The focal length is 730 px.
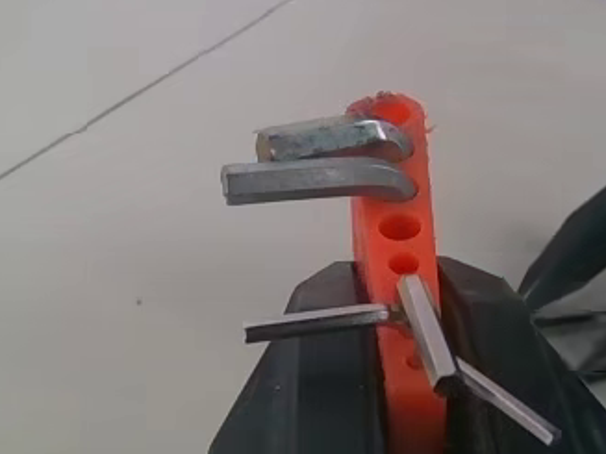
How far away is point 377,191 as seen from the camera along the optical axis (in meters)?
0.08

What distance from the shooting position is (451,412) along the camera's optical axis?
0.235ft

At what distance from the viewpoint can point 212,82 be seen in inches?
14.20

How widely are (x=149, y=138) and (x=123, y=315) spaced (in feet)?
0.35

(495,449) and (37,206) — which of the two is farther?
(37,206)

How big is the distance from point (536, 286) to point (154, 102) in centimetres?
18.6

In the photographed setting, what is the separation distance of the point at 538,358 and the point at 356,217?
0.090 feet

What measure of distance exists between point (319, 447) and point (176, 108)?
287mm

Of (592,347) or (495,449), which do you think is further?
(592,347)

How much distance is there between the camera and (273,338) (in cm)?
7.6

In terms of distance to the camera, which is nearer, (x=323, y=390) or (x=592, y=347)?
(x=323, y=390)

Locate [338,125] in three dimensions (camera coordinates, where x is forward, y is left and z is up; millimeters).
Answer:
(84, -4, 12)

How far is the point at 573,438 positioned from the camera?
64mm

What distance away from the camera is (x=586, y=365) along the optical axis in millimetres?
230

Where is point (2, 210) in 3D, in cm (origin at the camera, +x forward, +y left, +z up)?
(25.6, 10.3, 0.6)

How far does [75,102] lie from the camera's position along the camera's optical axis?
0.32 m

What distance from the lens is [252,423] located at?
0.07m

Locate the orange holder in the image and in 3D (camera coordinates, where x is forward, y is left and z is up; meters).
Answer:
(403,264), at (0.082, -0.011, -0.004)
